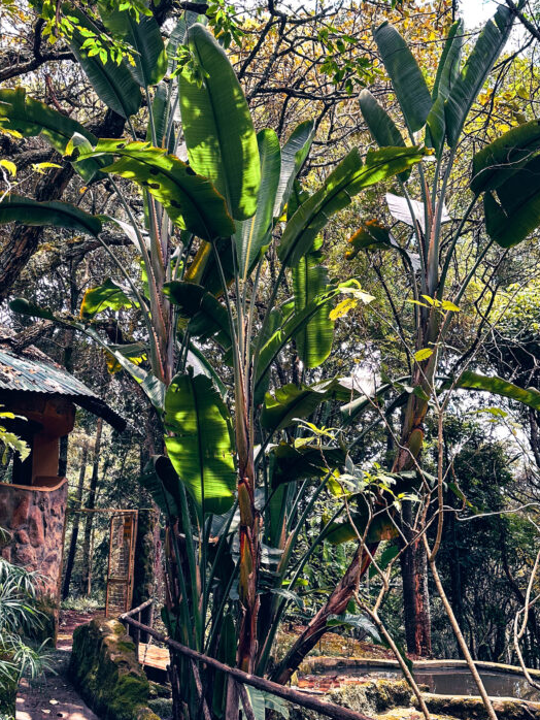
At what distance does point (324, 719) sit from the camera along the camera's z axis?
7.34 meters

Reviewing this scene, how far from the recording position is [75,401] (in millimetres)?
9210

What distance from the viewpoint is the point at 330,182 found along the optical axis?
474 centimetres

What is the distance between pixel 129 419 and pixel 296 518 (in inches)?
442

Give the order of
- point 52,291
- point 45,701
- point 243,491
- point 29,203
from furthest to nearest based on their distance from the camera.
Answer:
point 52,291
point 45,701
point 29,203
point 243,491

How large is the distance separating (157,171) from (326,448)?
2013mm

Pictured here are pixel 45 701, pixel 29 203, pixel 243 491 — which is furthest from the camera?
pixel 45 701

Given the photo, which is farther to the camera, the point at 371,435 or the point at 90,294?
the point at 371,435

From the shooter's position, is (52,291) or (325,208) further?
(52,291)

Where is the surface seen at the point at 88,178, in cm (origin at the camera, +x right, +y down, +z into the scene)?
(-137, -136, 525)

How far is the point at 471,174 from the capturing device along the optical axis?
16.7ft

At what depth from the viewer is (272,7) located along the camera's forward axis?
6.85 m

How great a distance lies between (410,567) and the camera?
42.3 feet

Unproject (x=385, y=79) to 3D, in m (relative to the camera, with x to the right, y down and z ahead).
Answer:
(1.38, -3.33, 8.20)

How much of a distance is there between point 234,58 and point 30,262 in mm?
5131

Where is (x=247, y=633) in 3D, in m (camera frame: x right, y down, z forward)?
(-0.15, 1.83, 4.64)

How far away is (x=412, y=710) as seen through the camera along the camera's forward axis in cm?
850

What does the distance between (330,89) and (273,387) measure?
5.77 meters

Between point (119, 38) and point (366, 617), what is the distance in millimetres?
4779

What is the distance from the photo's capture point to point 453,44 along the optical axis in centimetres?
522

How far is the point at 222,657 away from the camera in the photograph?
517 centimetres

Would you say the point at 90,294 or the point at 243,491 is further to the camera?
the point at 90,294

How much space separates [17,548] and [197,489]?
4.92 m
